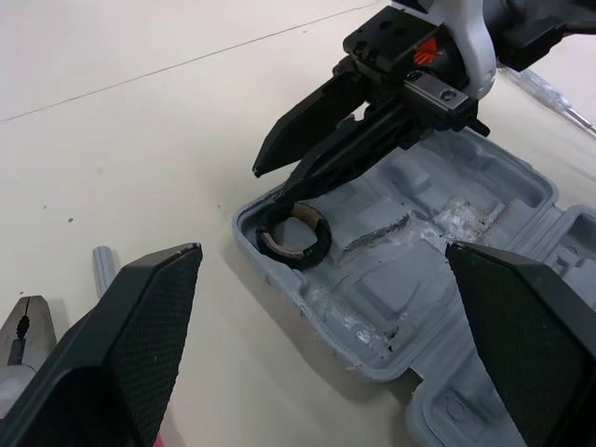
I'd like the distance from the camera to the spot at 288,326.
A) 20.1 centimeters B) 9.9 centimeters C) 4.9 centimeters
A)
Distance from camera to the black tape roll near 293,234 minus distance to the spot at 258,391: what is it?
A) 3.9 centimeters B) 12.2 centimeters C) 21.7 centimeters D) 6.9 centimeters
A)
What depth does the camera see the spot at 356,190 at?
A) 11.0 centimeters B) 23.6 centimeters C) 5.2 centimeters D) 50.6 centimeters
B)
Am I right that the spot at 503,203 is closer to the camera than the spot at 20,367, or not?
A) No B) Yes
A)
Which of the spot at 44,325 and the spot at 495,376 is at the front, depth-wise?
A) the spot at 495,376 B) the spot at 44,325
A)
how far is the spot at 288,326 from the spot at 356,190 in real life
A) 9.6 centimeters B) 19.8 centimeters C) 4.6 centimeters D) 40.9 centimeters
A)
